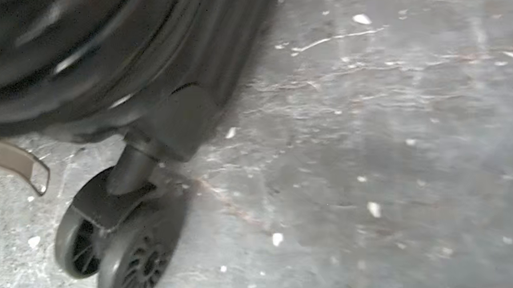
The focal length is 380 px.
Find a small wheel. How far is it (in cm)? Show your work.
Pixel: (77, 251)
Opposite edges: (72, 208), (78, 278)
Size in the image = √((78 - 72)² + (278 - 208)²) = 70 px
Real size ≈ 3.1 cm
Depth = focal length · real size / size in the image = 380 · 3.1 / 70 = 16.8 cm
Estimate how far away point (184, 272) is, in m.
0.21
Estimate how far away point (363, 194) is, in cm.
19.8
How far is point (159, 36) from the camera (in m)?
0.13
